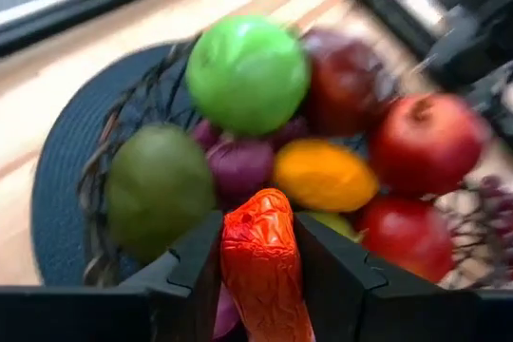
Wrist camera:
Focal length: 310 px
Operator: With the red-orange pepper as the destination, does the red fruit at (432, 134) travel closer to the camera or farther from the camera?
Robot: Closer
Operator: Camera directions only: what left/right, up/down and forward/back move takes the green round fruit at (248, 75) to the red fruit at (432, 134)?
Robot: Right by 12.8 cm, down by 3.3 cm and forward by 2.4 cm
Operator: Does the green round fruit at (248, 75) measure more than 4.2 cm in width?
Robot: Yep
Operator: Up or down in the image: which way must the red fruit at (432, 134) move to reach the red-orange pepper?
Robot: Down
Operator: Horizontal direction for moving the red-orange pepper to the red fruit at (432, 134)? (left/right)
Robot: Right
